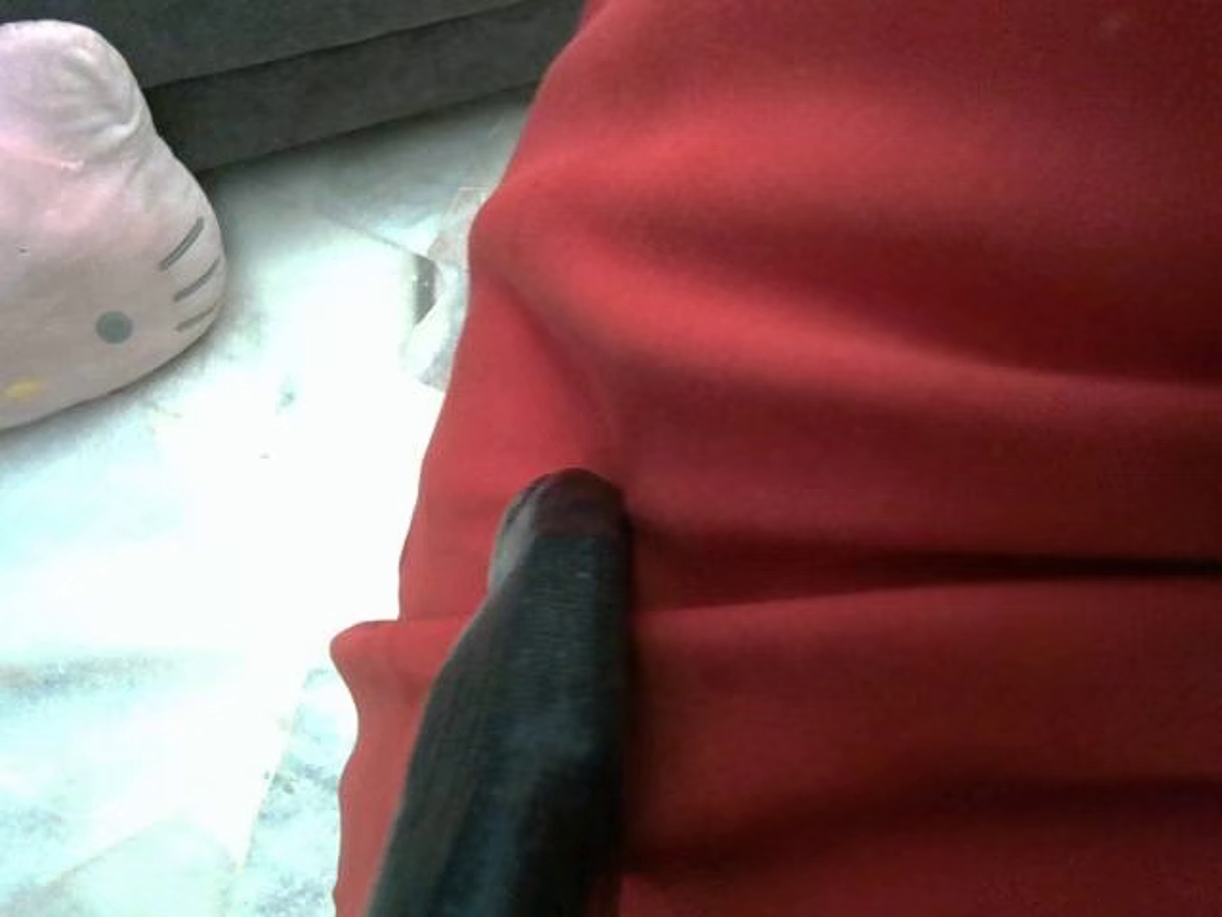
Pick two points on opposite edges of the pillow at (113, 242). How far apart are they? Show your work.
Real span: about 31.2 cm
Edge pixels: (113, 48), (113, 390)
Apparent span = 390 - 48 = 342 px
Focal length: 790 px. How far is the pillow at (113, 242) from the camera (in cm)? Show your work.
Distance = focal length * real span / apparent span = 790 * 31.2 / 342 = 72.1 cm
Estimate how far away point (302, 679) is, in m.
0.747
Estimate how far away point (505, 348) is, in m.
0.110
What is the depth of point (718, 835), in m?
0.066
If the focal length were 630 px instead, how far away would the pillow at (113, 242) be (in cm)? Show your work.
Distance = focal length * real span / apparent span = 630 * 31.2 / 342 = 57.5 cm
